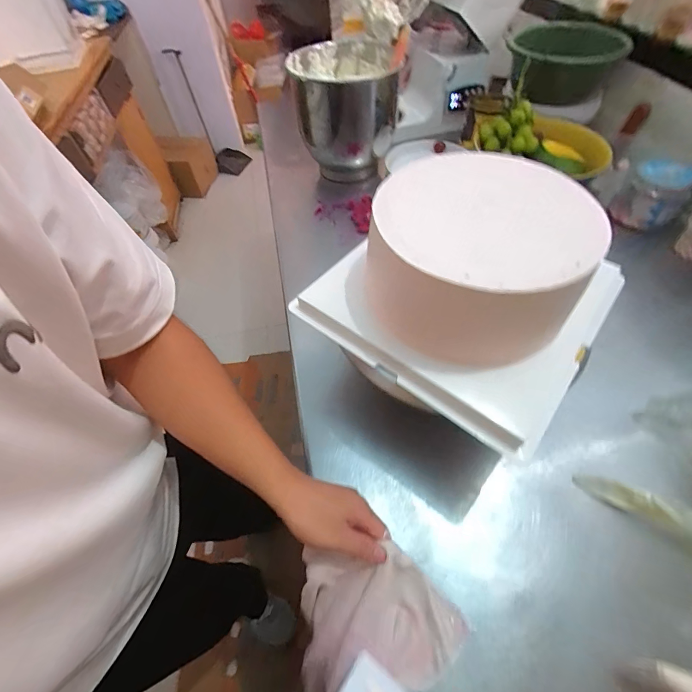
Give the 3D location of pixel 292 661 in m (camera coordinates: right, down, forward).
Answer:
(-0.141, 0.834, 0.900)

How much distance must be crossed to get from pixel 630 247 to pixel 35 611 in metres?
0.908

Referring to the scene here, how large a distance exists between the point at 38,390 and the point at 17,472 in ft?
0.154

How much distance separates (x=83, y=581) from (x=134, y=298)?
20.2 centimetres

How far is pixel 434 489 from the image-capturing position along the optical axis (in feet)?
1.344

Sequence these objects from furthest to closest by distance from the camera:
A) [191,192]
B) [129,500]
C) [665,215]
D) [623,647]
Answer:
1. [191,192]
2. [665,215]
3. [623,647]
4. [129,500]

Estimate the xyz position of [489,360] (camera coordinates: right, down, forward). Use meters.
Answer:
(0.132, 0.013, 0.314)

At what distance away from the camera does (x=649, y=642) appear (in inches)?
12.60

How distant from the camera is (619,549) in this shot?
14.39 inches

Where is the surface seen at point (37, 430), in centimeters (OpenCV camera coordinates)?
(-18.1, 5.0, 20.0)

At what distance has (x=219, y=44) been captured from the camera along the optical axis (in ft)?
5.672

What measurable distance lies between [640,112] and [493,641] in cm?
96.6

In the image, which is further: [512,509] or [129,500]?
[512,509]

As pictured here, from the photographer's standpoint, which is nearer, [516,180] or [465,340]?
[465,340]

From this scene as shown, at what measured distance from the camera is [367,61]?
703 mm

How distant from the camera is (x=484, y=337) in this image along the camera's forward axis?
29.8 centimetres

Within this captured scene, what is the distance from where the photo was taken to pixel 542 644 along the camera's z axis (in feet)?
1.084

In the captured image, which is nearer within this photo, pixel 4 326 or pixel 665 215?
pixel 4 326

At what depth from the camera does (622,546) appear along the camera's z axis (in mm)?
366

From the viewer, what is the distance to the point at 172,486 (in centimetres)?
42.3

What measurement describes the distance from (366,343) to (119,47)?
225.7 centimetres

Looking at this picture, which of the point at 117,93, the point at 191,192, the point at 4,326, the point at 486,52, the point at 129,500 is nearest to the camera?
the point at 4,326

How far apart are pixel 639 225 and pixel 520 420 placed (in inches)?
22.93
